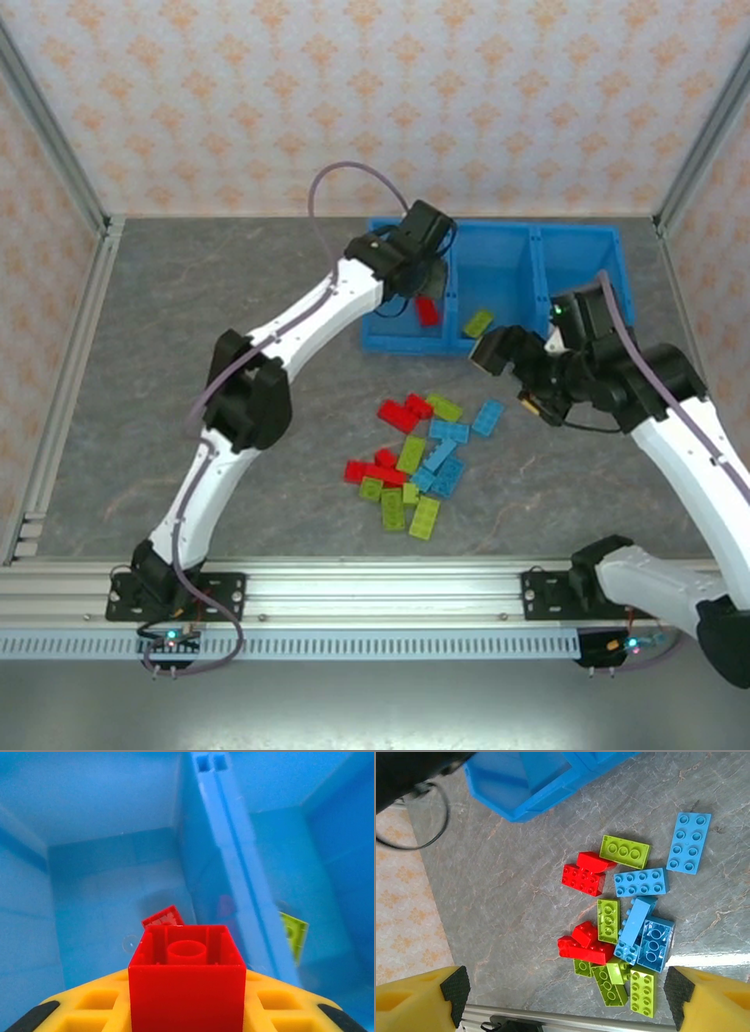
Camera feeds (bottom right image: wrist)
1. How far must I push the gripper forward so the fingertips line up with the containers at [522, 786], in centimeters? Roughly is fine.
34
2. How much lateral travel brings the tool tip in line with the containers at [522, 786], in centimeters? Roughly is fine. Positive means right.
-7
